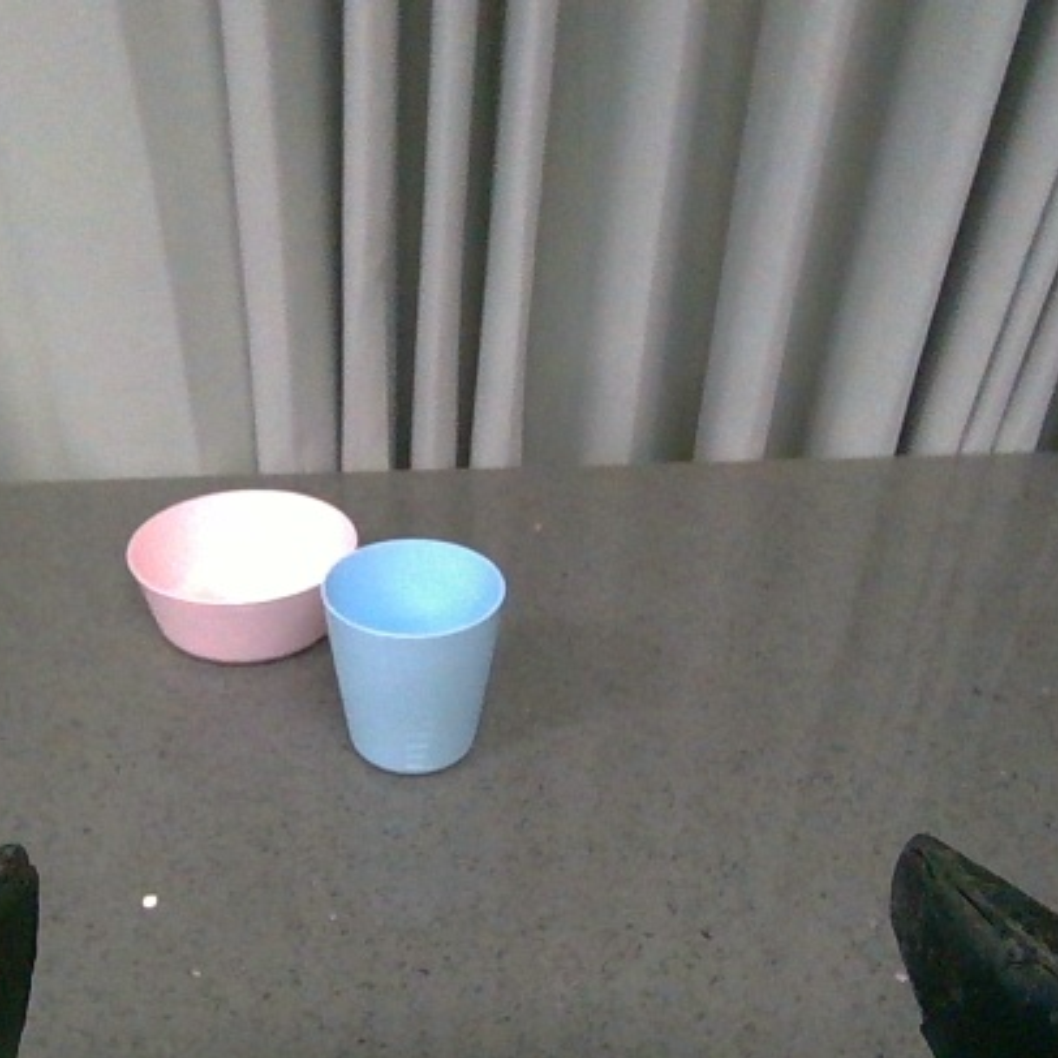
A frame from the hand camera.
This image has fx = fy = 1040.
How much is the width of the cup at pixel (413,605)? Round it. 6 centimeters.
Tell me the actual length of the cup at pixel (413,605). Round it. 10 centimeters.
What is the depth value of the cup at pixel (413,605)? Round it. 47 centimeters.
